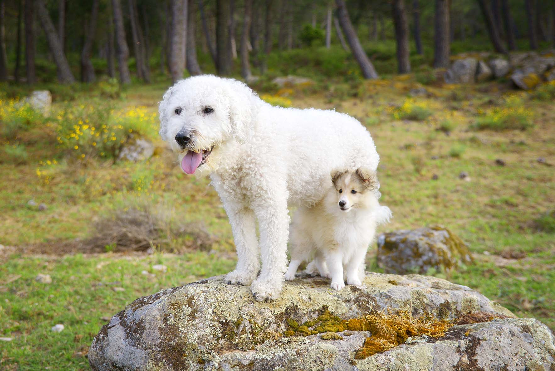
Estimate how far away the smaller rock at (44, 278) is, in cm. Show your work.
Endpoints: (35, 278), (52, 280)
Actual size ≈ 22.8 cm
Apparent size = √((52 − 35)² + (280 − 278)²) = 17 px
Focal length ≈ 420 px
Distance = focal length × actual size / apparent size = 420 × 22.8 / 17 = 563.3 cm
